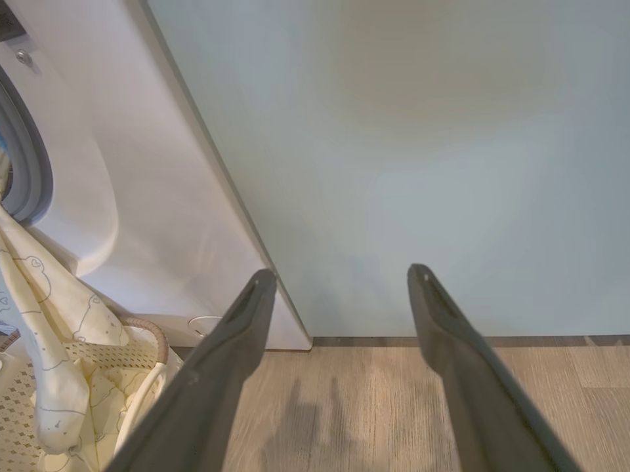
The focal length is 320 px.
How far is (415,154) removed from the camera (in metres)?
0.207

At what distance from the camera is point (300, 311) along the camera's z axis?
0.392 m

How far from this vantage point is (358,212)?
25.5cm

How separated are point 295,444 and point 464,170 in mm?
424

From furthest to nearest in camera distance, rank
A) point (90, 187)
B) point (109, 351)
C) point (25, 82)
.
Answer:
point (109, 351) > point (90, 187) > point (25, 82)

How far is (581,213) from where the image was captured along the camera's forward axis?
0.742 feet

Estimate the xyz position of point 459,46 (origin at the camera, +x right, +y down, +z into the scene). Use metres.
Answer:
(0.074, -0.098, 0.156)

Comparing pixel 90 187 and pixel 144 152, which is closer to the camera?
pixel 144 152

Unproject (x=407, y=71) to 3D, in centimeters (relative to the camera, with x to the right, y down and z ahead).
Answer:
(5.0, -9.0, 16.9)

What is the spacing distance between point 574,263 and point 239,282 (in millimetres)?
335

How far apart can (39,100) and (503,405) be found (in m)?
0.325

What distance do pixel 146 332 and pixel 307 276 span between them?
261 millimetres

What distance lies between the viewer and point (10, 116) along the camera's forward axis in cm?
25.2

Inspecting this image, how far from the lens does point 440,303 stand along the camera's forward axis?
0.256 feet

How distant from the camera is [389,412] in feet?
1.437

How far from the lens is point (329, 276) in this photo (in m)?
0.328

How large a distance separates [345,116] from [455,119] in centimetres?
6.6

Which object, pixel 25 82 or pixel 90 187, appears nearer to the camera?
pixel 25 82

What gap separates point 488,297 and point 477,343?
11.97 inches

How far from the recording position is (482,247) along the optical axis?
0.269 m

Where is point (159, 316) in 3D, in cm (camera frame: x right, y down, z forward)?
(-21.2, 11.2, 45.5)

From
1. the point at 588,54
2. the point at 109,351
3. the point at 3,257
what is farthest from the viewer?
the point at 109,351

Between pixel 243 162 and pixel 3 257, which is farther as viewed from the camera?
pixel 3 257
